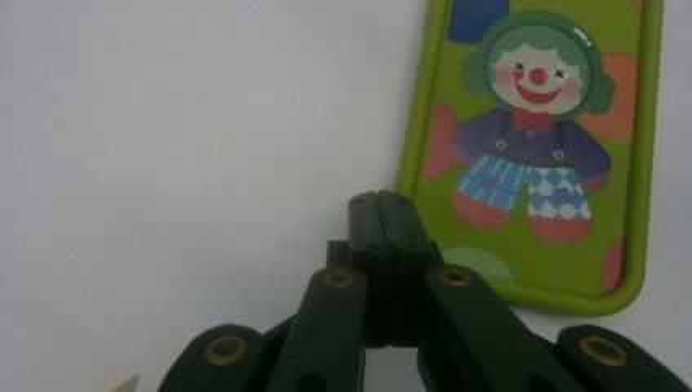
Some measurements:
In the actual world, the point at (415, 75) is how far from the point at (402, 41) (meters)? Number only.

0.015

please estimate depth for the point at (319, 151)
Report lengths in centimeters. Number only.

13.1

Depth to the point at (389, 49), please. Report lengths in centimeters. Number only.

13.5

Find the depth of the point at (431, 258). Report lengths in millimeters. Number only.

73

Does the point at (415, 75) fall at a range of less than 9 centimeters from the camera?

no

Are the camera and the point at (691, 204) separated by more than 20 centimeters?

no

